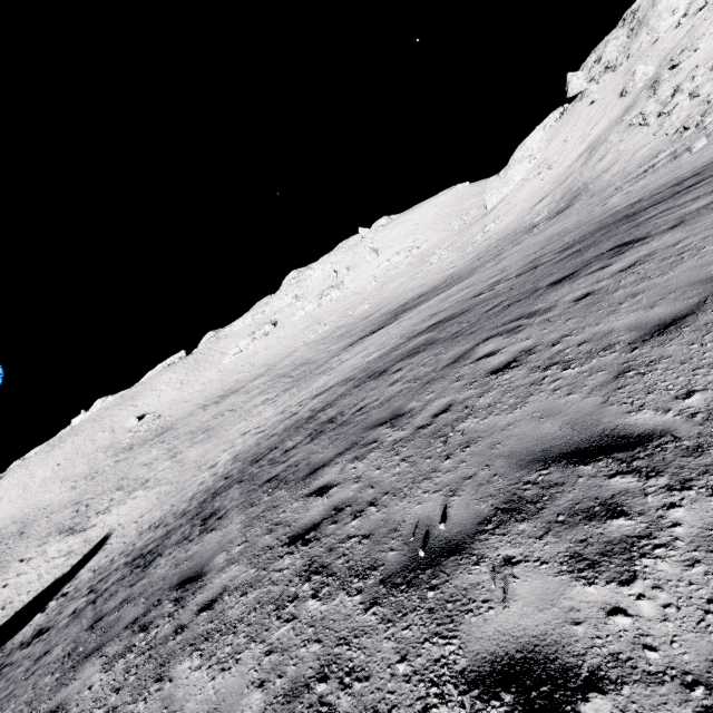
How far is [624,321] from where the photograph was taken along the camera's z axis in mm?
5168

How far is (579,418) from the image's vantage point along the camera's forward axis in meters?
3.65

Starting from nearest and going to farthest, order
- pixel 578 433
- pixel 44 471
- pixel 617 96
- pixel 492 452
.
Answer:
1. pixel 578 433
2. pixel 492 452
3. pixel 617 96
4. pixel 44 471

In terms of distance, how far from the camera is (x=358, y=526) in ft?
13.5

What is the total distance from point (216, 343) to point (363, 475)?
80.9 metres

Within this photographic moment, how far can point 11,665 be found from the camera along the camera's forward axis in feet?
36.3

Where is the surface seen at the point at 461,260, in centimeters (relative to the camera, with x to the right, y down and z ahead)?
(1295, -1185, 4384)

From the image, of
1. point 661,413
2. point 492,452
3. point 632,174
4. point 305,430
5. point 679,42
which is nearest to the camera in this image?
point 661,413

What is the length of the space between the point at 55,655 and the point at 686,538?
10.2m

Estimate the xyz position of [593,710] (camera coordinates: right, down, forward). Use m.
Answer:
(1.09, 1.63, 1.64)

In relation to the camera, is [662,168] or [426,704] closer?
[426,704]

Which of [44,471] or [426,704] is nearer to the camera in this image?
[426,704]

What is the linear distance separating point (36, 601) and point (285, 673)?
31489mm

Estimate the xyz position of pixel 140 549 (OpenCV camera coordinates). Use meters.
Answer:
(-8.44, 7.57, 13.96)

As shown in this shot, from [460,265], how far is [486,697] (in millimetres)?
42910

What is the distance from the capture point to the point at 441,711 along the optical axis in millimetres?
1943

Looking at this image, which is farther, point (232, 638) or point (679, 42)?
point (679, 42)

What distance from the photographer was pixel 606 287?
7.09 metres

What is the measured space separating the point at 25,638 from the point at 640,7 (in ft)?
259

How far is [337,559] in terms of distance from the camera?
372 centimetres

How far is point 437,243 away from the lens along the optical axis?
58.0 metres

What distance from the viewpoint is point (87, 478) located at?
4866 centimetres

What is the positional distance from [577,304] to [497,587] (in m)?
6.35
